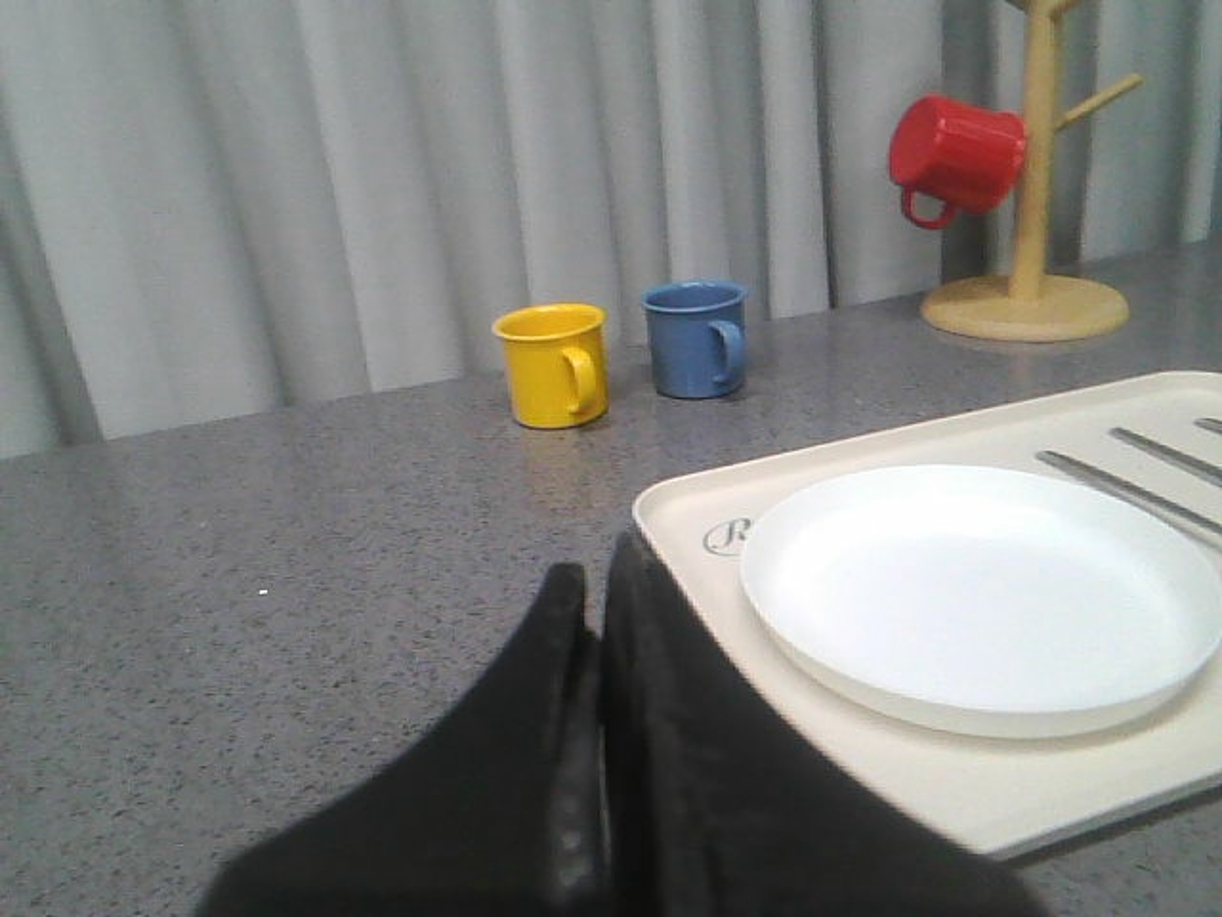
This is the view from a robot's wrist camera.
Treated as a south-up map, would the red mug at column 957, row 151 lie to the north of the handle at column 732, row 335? No.
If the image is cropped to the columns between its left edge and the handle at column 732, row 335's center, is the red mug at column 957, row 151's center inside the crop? No.
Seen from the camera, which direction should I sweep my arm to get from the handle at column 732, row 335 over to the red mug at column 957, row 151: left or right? Right.
